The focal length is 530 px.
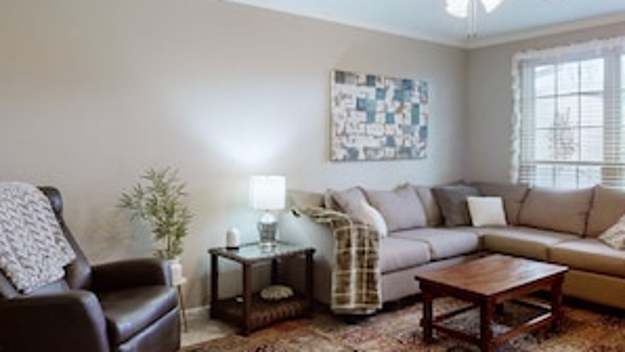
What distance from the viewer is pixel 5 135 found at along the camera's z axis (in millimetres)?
3321

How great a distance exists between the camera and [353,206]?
4.13 meters

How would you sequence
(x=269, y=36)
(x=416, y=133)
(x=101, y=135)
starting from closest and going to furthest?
1. (x=101, y=135)
2. (x=269, y=36)
3. (x=416, y=133)

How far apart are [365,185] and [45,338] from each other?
3020 mm

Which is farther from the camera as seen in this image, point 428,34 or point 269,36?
point 428,34

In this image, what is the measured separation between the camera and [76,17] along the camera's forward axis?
3492 mm

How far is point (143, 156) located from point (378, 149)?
2121 mm

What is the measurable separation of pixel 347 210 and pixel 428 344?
1.23 metres

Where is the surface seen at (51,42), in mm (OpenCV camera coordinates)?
(-1539, -816, 3423)

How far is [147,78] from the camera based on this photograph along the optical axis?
3752 millimetres

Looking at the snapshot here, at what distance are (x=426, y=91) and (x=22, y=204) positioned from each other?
3682 millimetres

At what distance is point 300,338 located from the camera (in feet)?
11.4

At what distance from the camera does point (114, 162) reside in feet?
12.0

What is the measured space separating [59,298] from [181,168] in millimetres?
1498

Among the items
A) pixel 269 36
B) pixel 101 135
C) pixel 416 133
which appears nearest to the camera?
pixel 101 135

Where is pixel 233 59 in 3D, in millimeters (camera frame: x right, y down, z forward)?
(-563, -891, 4099)

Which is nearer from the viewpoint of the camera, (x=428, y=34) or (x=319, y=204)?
(x=319, y=204)

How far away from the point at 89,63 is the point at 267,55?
1.29m

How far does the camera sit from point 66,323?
2525 millimetres

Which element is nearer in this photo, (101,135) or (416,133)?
(101,135)

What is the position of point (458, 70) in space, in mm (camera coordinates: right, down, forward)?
(1634, -1176, 5641)

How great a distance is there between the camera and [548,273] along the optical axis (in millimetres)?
3275

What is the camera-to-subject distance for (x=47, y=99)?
3428 mm
